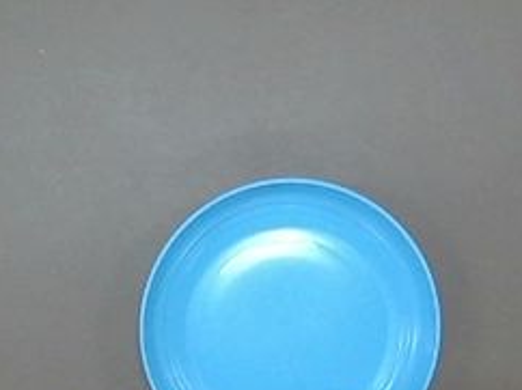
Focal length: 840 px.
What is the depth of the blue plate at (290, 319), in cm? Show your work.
Real size ≈ 19.6 cm
Edges: (141, 328), (438, 328)
Apparent size = 438 − 141 = 297 px
Depth = focal length × real size ÷ apparent size = 840 × 19.6 ÷ 297 = 55.4 cm
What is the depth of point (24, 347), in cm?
57.0
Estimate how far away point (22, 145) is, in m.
0.561
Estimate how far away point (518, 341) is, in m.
0.578
